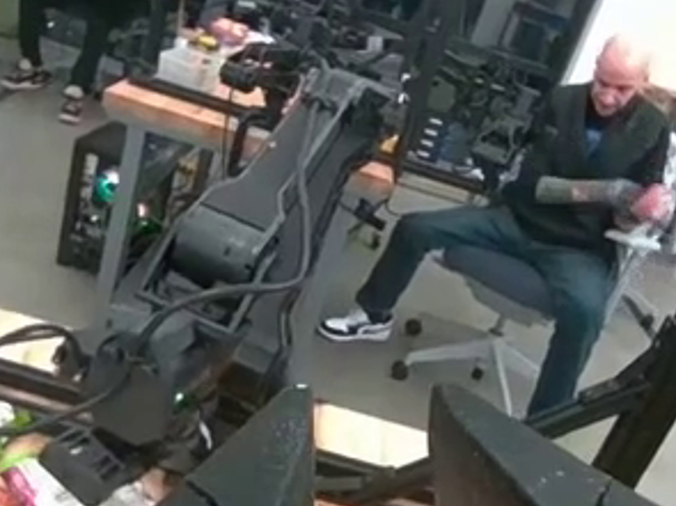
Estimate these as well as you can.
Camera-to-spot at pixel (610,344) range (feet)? 12 feet
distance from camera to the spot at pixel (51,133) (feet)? 12 feet
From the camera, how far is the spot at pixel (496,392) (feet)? 9 feet
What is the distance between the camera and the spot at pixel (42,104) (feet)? 14 feet
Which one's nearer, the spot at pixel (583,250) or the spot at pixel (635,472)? The spot at pixel (635,472)
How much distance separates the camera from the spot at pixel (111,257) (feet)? 7 feet
